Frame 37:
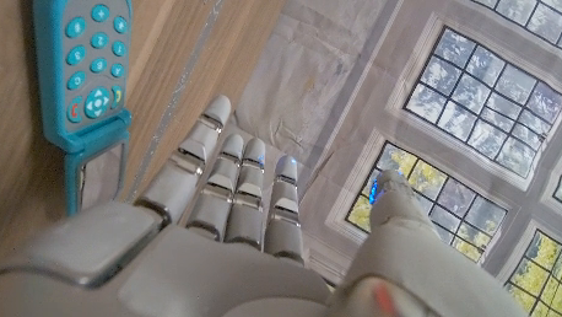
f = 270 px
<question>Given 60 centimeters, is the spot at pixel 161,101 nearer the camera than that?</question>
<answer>Yes</answer>
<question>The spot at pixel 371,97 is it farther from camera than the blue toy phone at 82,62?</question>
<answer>Yes</answer>
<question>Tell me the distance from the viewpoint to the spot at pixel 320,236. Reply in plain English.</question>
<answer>Close to 53.2 centimeters.</answer>
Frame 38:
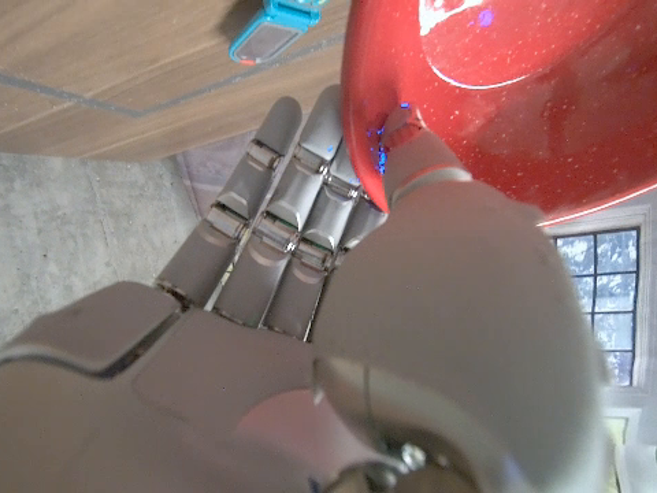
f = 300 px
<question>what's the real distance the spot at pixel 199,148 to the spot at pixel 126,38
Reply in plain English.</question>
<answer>~44.1 centimeters</answer>
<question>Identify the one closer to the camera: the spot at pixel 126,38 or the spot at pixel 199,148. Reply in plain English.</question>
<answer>I'd say the spot at pixel 126,38.</answer>
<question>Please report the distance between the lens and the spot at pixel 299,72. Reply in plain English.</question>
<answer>About 41.1 centimeters.</answer>
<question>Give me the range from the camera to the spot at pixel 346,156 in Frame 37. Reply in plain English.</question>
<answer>I'd say 54.2 centimeters.</answer>
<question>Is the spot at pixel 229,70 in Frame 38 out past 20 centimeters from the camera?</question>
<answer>Yes</answer>
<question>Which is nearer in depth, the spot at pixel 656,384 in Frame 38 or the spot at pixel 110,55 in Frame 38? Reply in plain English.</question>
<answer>That's the spot at pixel 110,55 in Frame 38.</answer>
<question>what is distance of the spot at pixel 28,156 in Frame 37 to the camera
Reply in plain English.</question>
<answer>15.2 centimeters from the camera.</answer>
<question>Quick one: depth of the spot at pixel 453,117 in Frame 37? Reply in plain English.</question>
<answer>55.1 centimeters from the camera.</answer>
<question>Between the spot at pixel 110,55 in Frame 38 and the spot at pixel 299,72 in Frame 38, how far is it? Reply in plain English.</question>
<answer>It's about 22.3 centimeters.</answer>
